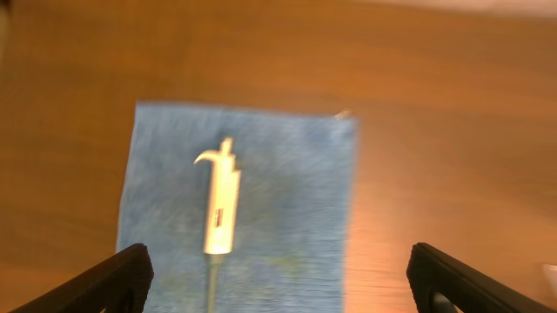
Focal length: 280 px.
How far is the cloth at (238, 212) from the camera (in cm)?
36.3
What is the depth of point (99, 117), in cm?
37.2
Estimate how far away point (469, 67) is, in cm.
39.9
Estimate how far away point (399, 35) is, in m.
0.40
